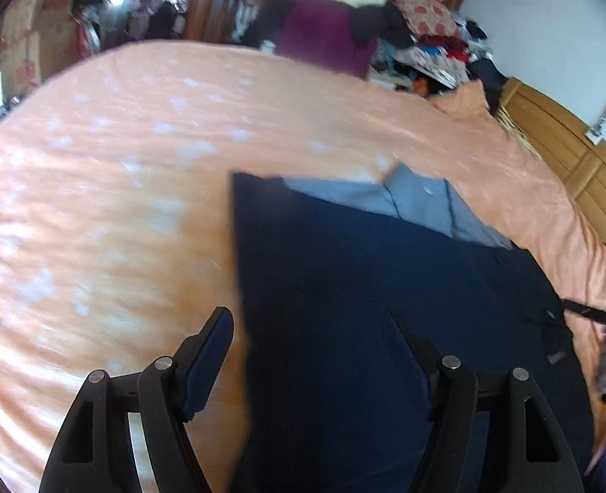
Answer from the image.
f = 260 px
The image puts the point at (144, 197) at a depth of 18.8 centimetres.
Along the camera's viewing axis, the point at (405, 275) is 20.6 centimetres out.
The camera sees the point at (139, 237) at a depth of 16.4 centimetres.
